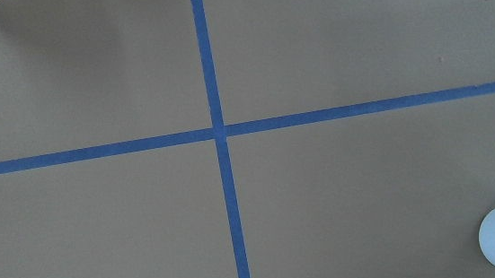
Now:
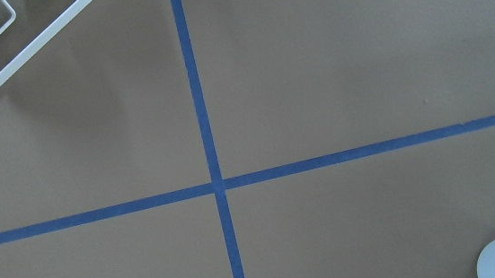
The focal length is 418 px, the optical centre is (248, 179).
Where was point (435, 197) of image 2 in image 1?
[442, 159]
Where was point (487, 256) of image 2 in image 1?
[490, 221]
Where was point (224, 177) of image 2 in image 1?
[225, 123]
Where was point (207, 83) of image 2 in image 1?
[214, 21]
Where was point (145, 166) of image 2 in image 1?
[143, 105]
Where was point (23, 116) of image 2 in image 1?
[12, 42]
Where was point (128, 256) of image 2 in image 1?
[119, 200]
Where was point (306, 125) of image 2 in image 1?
[316, 74]
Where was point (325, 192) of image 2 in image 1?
[331, 146]
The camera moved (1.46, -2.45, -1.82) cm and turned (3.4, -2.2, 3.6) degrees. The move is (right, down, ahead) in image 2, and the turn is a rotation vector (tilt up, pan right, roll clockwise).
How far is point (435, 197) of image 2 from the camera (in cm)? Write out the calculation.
Match in image 1: (442, 159)
Lens distortion: small
Corrected for the turn = (442, 159) rotated by (-3.4, 2.2, -3.6) degrees = (461, 171)
Disparity in x = 461 - 435 = 26 px
Pixels from centre = 461 - 248 = 213 px
Depth = (focal length * move right - pixels from centre * move ahead) / disparity = (418 * 1.46 - 213 * (-1.82)) / 26 = (610.28 - (-387.66)) / 26 = 997.94 / 26 = 38.4 cm
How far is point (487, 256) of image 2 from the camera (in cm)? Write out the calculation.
Match in image 1: (490, 221)
Lens distortion: small
Corrected for the turn = (490, 221) rotated by (-3.4, 2.2, -3.6) degrees = (517, 231)
Disparity in x = 517 - 487 = 30 px
Pixels from centre = 517 - 248 = 269 px
Depth = (focal length * move right - pixels from centre * move ahead) / disparity = (418 * 1.46 - 269 * (-1.82)) / 30 = (610.28 - (-489.58)) / 30 = 1099.86 / 30 = 36.7 cm
